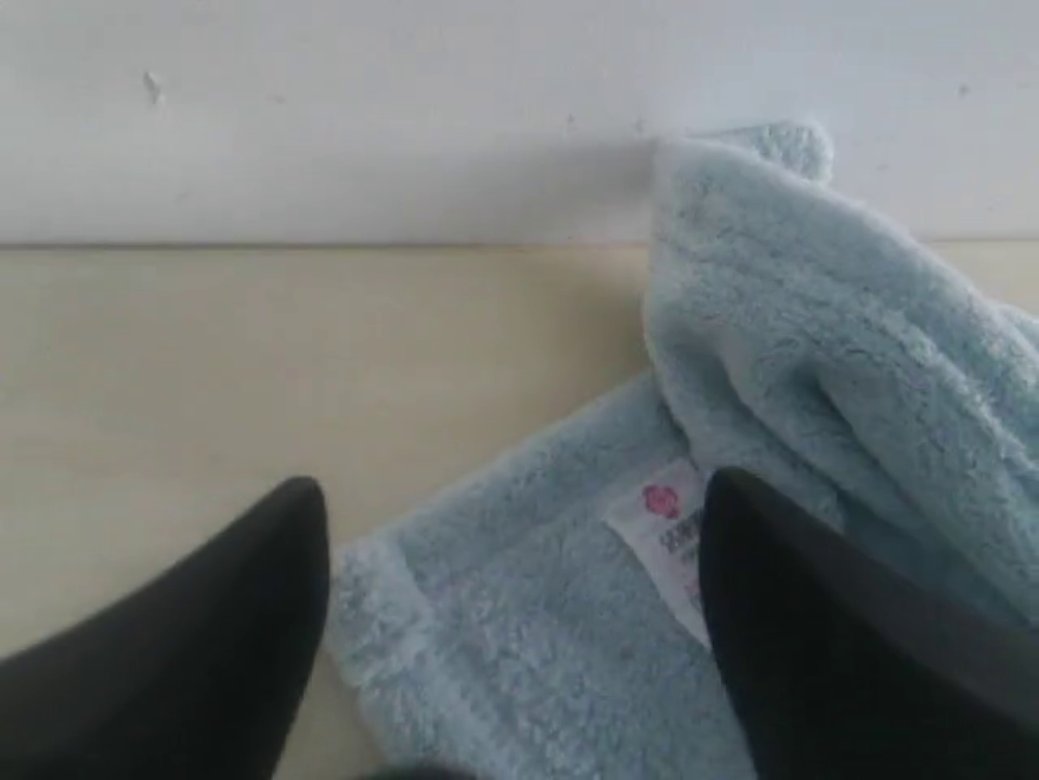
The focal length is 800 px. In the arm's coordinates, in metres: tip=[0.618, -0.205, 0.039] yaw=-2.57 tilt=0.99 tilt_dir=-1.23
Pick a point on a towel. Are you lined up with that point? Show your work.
Towel: pixel (517, 634)
Going straight down, the gripper lands at: (445, 643)
Offset right in the image ≈ 0.015 m
Offset up in the image ≈ 0.002 m
Image right, in the arm's axes = (cos(yaw), sin(yaw)) = (cos(-2.57), sin(-2.57)) = (-0.841, -0.541)
Image up, in the arm's axes = (-sin(yaw), cos(yaw)) = (0.541, -0.841)
Move = offset right * image right + offset up * image up = 0.015 * (-0.841, -0.541) + 0.002 * (0.541, -0.841) = (-0.012, -0.010) m
New position = tip + move = (0.618, -0.205) + (-0.012, -0.010) = (0.606, -0.215) m
Distance to move = sqrt((-0.012)^2 + (-0.010)^2) = 0.016 m
Lined up (within 0.02 m)? 0.016 < 0.02, so yes
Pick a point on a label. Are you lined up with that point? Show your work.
Label: pixel (658, 512)
Going straight down, the gripper lands at: (445, 643)
Offset right in the image ≈ 0.046 m
Offset up in the image ≈ 0.030 m
Image right, in the arm's axes = (cos(yaw), sin(yaw)) = (cos(-2.57), sin(-2.57)) = (-0.841, -0.541)
Image up, in the arm's axes = (-sin(yaw), cos(yaw)) = (0.541, -0.841)
Move = offset right * image right + offset up * image up = 0.046 * (-0.841, -0.541) + 0.030 * (0.541, -0.841) = (-0.022, -0.050) m
New position = tip + move = (0.618, -0.205) + (-0.022, -0.050) = (0.596, -0.255) m
Distance to move = sqrt((-0.022)^2 + (-0.050)^2) = 0.055 m
Lined up (within 0.02 m)? 0.055 >= 0.02, so no
